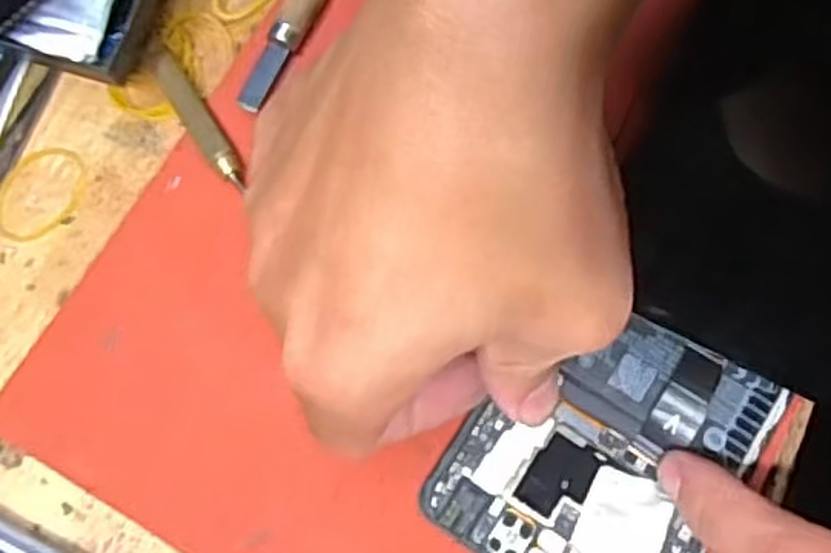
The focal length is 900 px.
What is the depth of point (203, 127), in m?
0.282
